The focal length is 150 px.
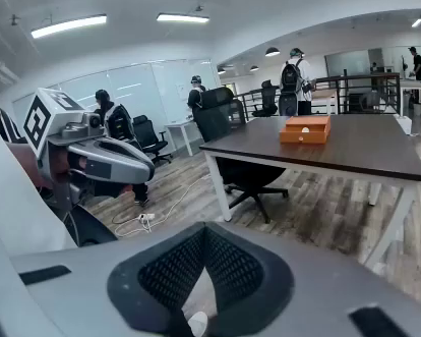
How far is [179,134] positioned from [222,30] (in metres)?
3.508

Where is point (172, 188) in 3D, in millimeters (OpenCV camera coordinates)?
(-577, 301, 2305)

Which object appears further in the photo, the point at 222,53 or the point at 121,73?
the point at 222,53

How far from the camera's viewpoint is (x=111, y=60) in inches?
104.00

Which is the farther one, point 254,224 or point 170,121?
point 170,121

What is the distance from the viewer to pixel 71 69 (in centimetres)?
216.0

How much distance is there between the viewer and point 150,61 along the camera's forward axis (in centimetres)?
322.2

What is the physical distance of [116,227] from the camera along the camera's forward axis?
165.3 cm

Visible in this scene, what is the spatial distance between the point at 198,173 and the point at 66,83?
11.202ft

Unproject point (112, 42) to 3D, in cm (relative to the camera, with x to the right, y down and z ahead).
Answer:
(-232.3, -292.4, 249.8)

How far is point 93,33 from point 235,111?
3.850 metres

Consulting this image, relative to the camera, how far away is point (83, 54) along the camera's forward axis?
2.196 meters

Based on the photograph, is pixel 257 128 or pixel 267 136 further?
pixel 257 128

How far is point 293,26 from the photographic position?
239.5 cm

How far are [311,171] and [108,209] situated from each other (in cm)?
253.6

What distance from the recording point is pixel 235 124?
1.476 m

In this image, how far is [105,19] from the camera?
1545 mm
